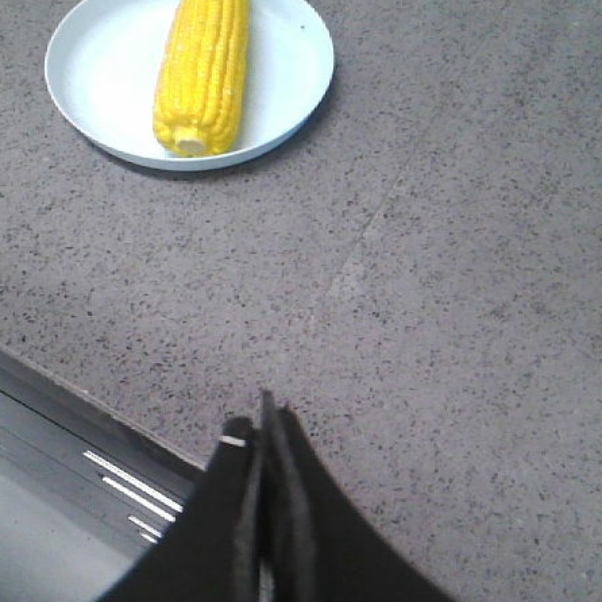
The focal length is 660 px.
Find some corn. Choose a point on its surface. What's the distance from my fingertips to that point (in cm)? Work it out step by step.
Where the fingertips would meet: pixel (269, 466), depth ≈ 11.7 cm
Corn: pixel (200, 60), depth ≈ 38.3 cm
Ahead = object depth − fingertip depth = 38.3 − 11.7 = 26.6 cm
Right of the fingertips ≈ -3.3 cm
Down from the fingertips ≈ -16.0 cm
Total distance = √(ahead² + right² + down²) = √(26.6² + (-3.3)² + (-16.0)²) = 31.2 cm
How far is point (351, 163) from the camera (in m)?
0.406
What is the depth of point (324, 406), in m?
0.323
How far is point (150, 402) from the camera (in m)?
0.322
